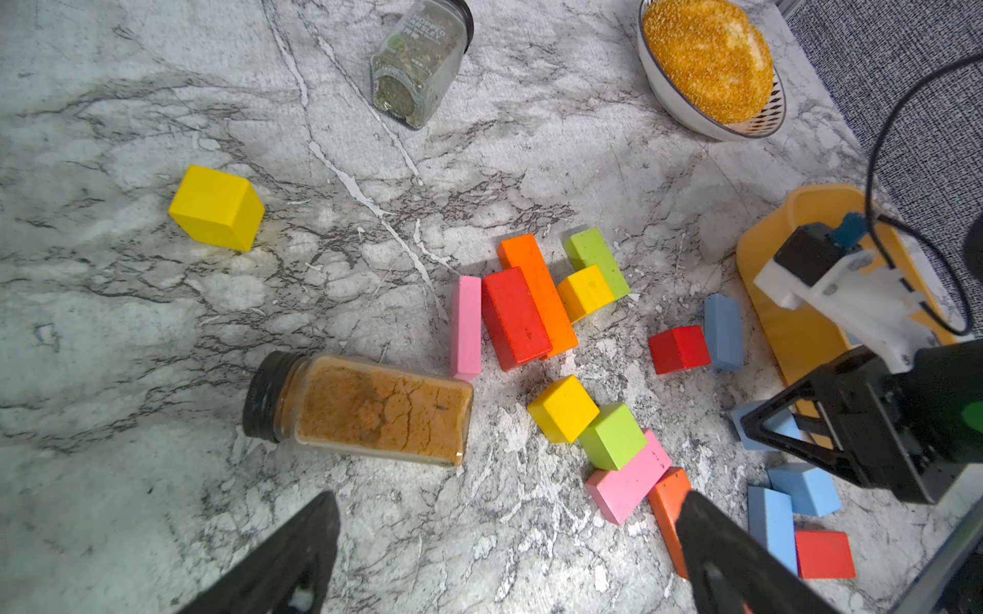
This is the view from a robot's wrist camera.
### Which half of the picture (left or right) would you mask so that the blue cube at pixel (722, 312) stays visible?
Left

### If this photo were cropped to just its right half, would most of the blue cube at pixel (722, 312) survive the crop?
Yes

